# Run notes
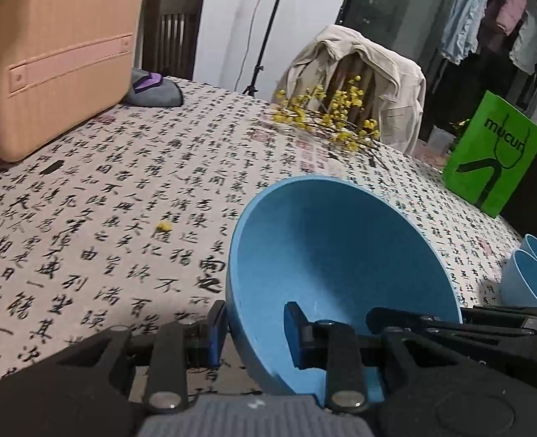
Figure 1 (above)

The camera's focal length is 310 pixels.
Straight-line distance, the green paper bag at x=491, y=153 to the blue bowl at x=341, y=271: 66.6 centimeters.
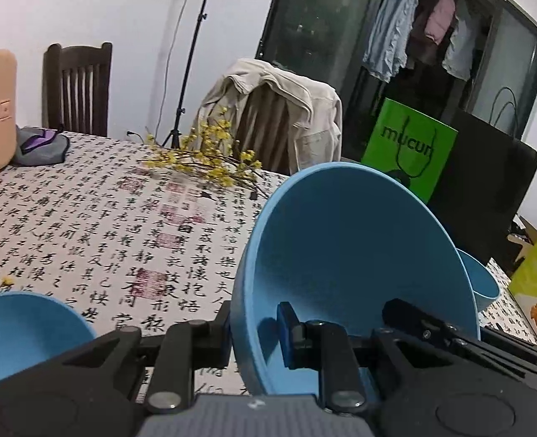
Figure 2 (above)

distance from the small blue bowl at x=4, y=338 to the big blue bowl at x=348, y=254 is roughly 28.3 centimeters
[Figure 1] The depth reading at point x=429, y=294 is 18.5 centimeters.
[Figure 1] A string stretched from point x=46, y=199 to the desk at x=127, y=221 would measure 11.1 centimeters.
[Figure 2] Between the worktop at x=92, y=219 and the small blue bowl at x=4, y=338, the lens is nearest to the small blue bowl.
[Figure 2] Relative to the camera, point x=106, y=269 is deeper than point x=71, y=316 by 15.3 centimeters.
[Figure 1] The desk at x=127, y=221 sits 31.6 centimeters from the camera.
